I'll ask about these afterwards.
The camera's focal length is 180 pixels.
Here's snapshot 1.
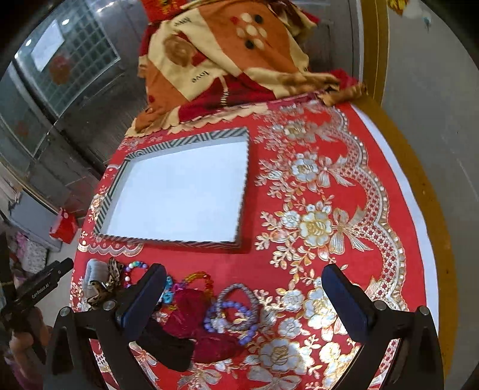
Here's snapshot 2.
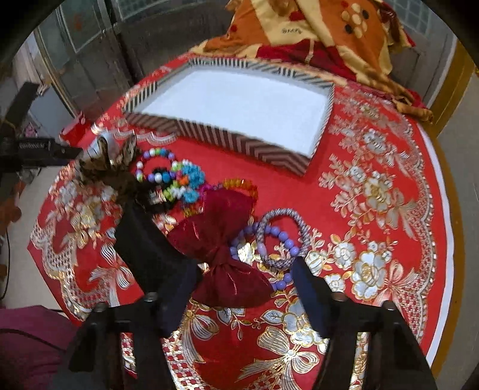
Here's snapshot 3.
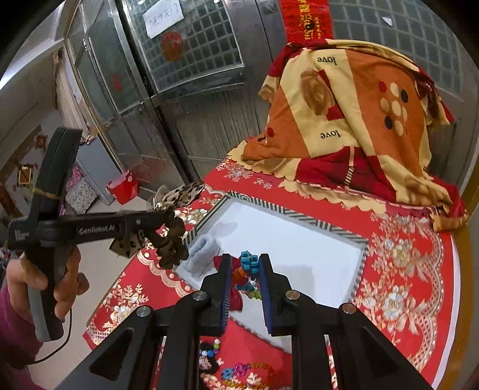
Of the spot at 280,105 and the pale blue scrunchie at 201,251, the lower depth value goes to the pale blue scrunchie at 201,251.
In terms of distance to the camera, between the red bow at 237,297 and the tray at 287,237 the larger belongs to the tray.
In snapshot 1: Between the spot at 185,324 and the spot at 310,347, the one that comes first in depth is the spot at 310,347.
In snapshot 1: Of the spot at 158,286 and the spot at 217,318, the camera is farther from the spot at 217,318.
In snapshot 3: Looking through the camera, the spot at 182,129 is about 1041 mm away.
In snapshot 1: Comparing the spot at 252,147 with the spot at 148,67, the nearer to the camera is the spot at 252,147.
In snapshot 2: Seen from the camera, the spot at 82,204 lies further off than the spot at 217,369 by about 84 mm.
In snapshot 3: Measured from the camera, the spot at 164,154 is 1229 mm away.
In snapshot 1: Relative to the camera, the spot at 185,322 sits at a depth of 204 mm.
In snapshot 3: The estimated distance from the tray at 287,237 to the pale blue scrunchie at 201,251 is 168 mm.
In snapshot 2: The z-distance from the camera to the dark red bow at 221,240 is 161 mm.
